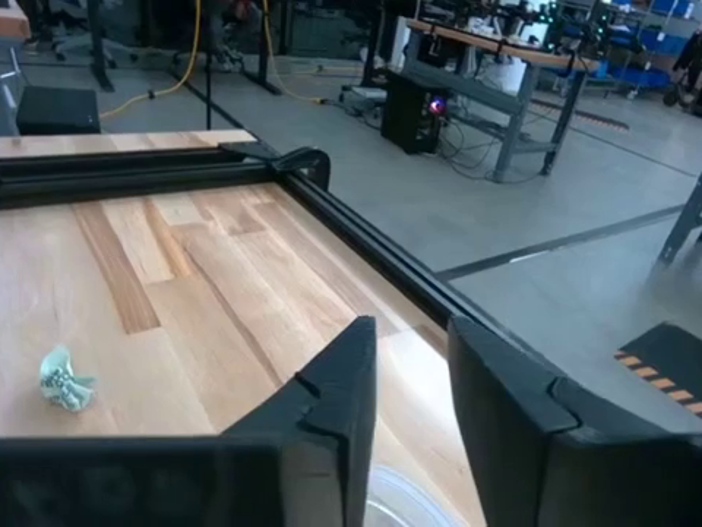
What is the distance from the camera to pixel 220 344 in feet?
1.05

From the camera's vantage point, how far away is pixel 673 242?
254.3cm

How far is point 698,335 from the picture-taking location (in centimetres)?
194.4

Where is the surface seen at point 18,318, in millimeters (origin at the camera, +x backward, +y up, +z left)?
(-312, -35, 212)

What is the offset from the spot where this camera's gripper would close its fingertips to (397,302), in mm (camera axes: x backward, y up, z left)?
(-279, -14, -21)

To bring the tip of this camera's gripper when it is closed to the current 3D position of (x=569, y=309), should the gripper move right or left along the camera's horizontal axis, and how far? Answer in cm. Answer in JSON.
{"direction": "right", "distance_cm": 91.3}

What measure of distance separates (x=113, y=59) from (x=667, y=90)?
5.57 m

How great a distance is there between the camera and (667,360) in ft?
5.79

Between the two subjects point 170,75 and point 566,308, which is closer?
point 566,308

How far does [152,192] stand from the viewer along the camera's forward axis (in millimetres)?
484

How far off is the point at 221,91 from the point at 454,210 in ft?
7.68

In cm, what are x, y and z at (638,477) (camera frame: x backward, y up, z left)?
(-4.3, -2.0, -2.7)

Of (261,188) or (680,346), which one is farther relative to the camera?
(680,346)

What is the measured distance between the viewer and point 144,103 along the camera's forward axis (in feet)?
10.80

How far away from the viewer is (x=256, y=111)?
3602mm

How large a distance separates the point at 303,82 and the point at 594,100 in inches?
129.88

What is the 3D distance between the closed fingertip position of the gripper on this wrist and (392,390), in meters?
0.21

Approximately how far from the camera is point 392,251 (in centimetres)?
42.6

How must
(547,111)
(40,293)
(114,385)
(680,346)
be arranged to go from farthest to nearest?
(547,111)
(680,346)
(40,293)
(114,385)

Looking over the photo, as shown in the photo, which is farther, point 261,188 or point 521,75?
point 521,75

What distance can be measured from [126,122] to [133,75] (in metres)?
1.14

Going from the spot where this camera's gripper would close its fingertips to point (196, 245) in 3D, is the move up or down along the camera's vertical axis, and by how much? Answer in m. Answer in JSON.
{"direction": "up", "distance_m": 0.034}

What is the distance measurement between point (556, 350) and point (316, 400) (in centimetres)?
183.7

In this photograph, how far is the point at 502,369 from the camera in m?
0.08

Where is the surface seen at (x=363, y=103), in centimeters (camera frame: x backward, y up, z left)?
(-373.3, 126.2, -10.2)

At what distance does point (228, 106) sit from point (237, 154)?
330.1 centimetres

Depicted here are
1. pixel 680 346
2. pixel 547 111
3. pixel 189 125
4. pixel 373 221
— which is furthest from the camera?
pixel 547 111
